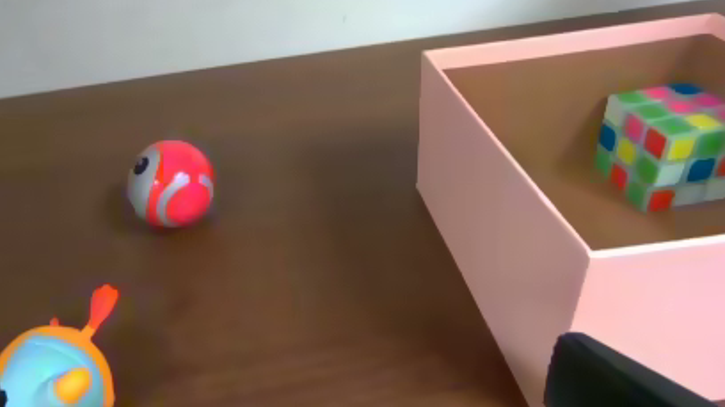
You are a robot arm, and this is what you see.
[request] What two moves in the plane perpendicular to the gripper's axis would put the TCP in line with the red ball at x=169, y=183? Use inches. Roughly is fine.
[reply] left by 3 / down by 4
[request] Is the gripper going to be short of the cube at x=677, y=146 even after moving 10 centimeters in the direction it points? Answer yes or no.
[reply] Yes.
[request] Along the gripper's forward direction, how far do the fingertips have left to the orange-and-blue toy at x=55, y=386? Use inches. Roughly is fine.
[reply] 4
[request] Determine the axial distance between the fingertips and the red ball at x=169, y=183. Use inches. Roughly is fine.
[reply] 10
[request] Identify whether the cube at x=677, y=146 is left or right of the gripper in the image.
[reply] right
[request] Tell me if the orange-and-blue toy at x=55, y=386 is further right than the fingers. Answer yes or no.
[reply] No.
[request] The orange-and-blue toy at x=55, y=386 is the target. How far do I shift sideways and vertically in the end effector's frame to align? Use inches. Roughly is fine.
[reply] left by 4 / down by 5
